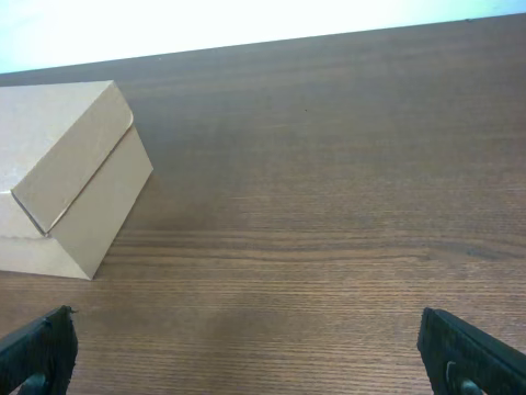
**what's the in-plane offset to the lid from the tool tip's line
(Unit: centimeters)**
Left 16.9 centimetres and up 0.1 centimetres.

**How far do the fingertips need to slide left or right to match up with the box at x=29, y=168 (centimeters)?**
Left 14.0 centimetres.

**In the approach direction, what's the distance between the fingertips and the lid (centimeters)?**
Around 16.4 centimetres.

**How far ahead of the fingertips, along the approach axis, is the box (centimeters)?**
Around 13.5 centimetres.

